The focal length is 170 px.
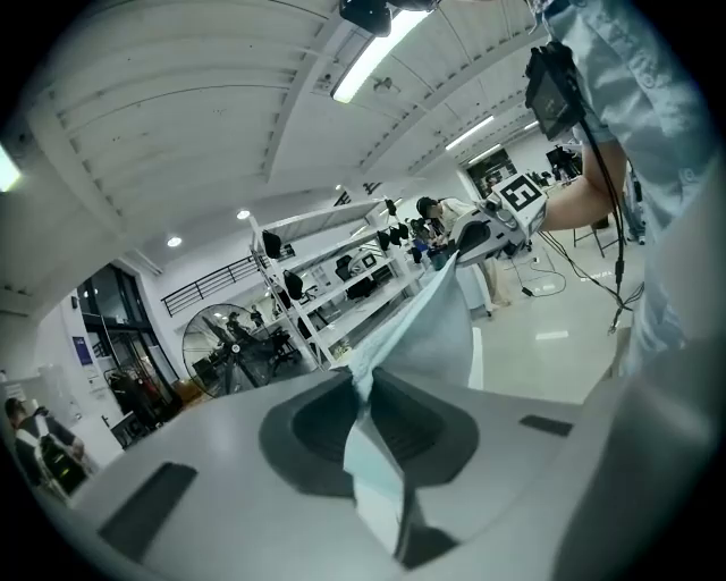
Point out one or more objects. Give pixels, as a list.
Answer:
- towel (437, 313)

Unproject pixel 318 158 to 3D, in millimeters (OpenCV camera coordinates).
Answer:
(-691, -2012, 2268)

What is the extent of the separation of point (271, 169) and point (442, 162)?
205.73 inches

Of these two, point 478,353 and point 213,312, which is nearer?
point 478,353

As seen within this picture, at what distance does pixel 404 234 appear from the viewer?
8.050ft

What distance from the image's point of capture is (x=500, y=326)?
138.0cm

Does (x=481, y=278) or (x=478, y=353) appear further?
(x=481, y=278)

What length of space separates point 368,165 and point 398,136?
2.744 feet

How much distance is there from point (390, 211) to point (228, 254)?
6.53 meters

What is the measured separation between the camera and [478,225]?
0.878 ft

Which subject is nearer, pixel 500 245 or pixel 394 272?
pixel 500 245

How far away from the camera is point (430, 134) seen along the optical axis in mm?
2807

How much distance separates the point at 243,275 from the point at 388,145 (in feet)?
21.80

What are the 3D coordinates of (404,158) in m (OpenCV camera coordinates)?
(1.025, -3.148, 3.557)

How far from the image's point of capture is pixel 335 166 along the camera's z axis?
8.955 feet

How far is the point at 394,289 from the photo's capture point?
7.708 ft

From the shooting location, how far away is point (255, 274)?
630.7 cm

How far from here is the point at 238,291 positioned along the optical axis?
5.82 m
